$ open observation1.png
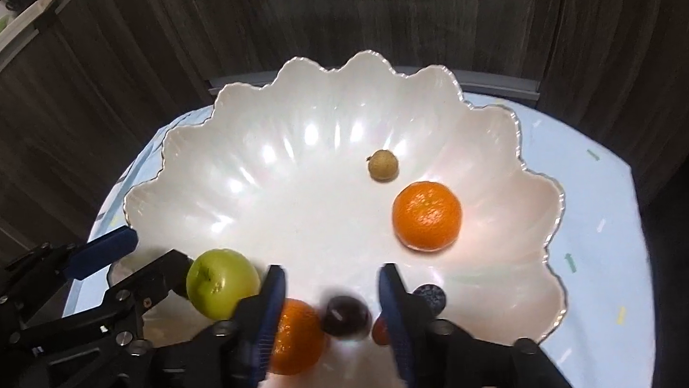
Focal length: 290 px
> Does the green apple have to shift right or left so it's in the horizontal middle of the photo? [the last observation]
right
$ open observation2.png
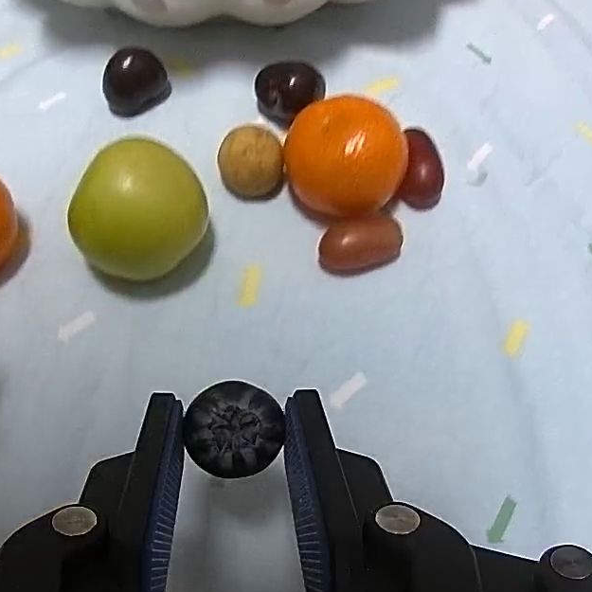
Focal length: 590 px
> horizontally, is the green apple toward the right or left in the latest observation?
left
